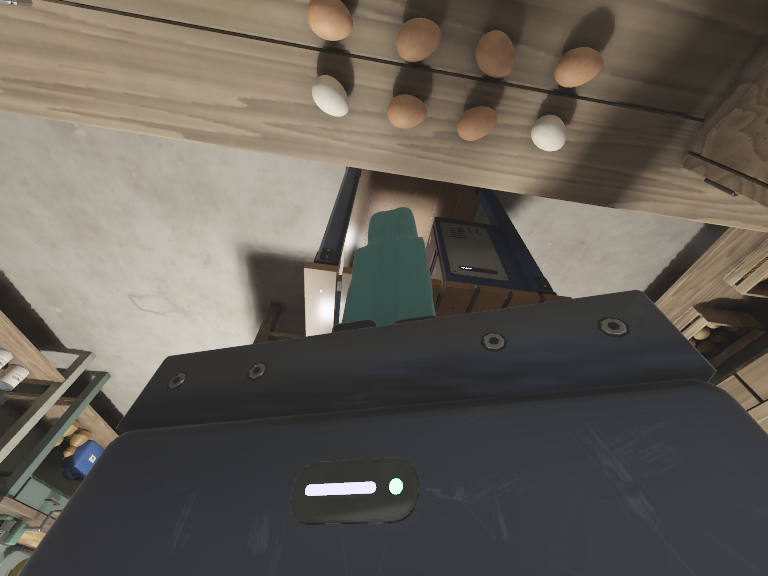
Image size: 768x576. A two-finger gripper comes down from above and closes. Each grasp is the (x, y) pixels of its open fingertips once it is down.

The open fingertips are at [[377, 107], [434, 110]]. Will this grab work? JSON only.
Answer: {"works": true}

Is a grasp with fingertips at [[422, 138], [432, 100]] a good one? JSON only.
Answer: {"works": false, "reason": "slips"}

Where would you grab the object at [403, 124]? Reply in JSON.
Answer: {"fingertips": [[405, 132], [407, 84]]}

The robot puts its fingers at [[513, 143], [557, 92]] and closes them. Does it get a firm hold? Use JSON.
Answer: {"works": false, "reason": "slips"}

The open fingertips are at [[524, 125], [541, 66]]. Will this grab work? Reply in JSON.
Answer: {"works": false, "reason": "slips"}

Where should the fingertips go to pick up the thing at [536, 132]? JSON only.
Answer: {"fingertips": [[529, 150], [562, 109]]}

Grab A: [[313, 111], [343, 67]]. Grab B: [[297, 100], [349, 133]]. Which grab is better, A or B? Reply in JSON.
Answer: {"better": "A", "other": "slips"}

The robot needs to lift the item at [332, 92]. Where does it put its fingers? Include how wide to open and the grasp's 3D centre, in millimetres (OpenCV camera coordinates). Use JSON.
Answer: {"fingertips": [[323, 114], [343, 72]], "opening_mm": 61, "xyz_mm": [-72, -272, 431]}

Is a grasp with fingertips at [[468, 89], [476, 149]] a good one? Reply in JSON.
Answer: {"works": true}

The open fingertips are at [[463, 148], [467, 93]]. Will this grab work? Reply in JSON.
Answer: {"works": true}

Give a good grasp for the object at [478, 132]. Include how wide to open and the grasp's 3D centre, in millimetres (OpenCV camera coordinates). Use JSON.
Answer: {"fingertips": [[472, 143], [477, 96]], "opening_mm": 61, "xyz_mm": [132, -244, 448]}

